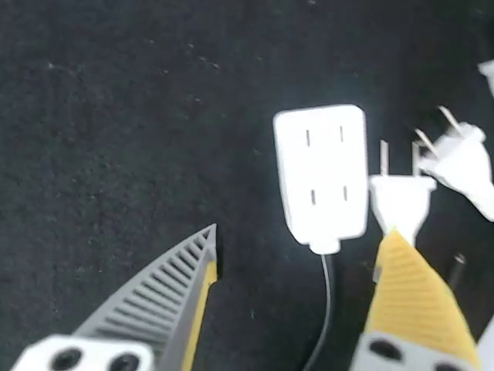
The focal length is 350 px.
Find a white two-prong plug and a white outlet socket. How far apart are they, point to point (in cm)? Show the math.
White two-prong plug: at (401, 200), depth ≈ 13.3 cm
White outlet socket: at (320, 173), depth ≈ 12.8 cm
Difference in the image plane ≈ 3.3 cm
Depth difference = 13.3 − 12.8 = 0.5 cm
Total distance = √(difference in the image plane² + depth difference²) = √(3.3² + 0.5²) = 3.3 cm
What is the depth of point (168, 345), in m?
0.078
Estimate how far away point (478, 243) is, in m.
0.154
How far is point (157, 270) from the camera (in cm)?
10.1
